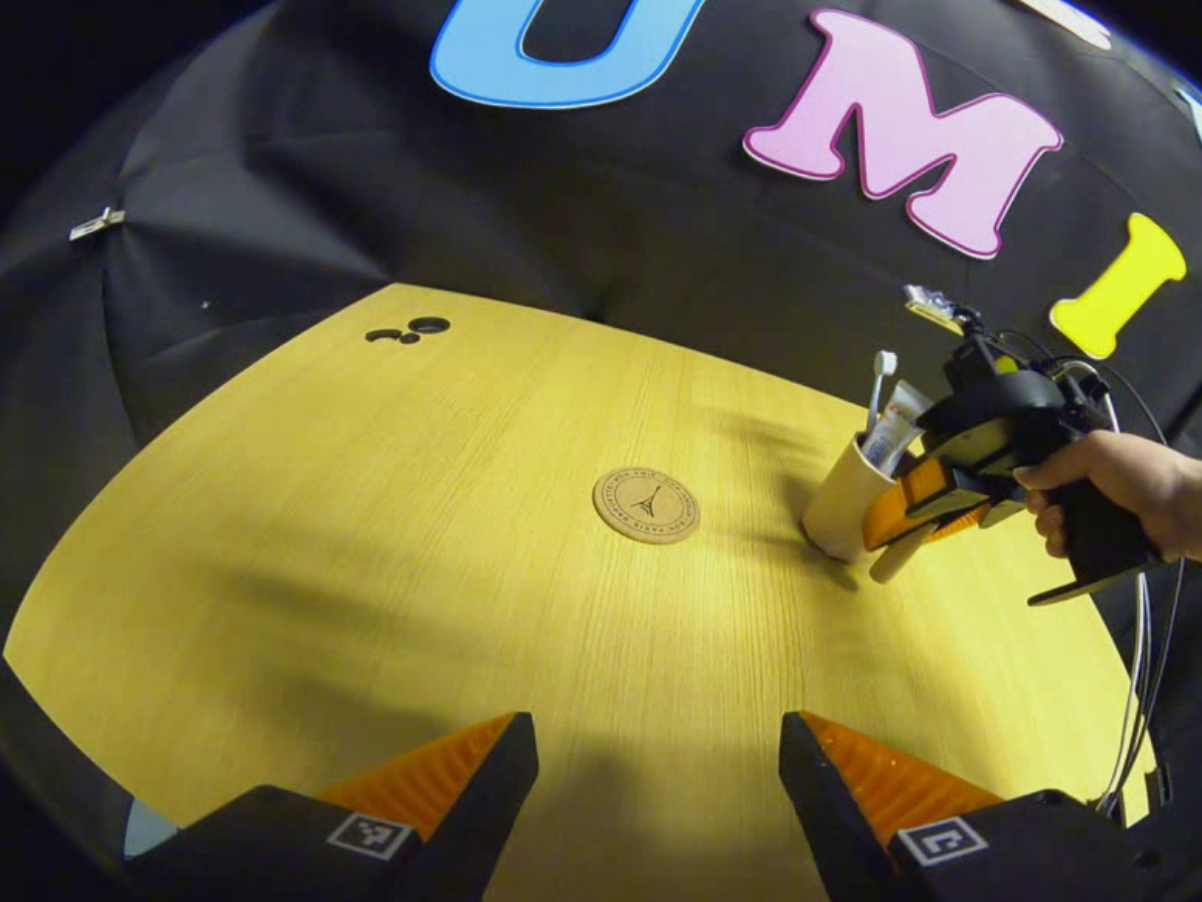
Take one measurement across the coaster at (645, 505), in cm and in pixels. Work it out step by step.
True span ~ 8.8 cm
Edge pixels: (598, 481), (695, 530)
Span in pixels = sqrt((695 - 598)**2 + (530 - 481)**2) = 109 px
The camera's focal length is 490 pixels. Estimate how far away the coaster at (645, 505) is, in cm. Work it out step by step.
Distance = focal length * true span / span in pixels = 490 * 8.8 / 109 = 39.6 cm
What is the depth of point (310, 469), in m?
0.300
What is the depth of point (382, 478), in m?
0.320
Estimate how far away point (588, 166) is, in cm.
43.6
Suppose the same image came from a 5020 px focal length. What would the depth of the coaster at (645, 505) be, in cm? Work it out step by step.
Distance = focal length * true span / span in pixels = 5020 * 8.8 / 109 = 405.3 cm
